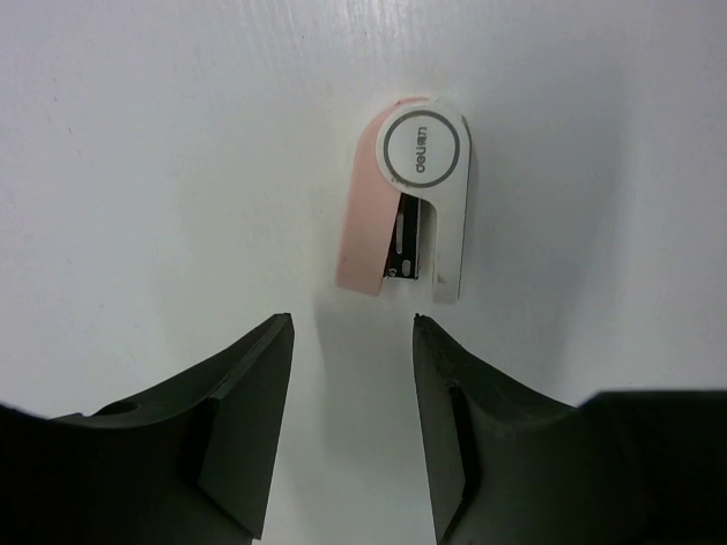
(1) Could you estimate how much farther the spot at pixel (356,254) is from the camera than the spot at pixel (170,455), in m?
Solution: ~0.085 meters
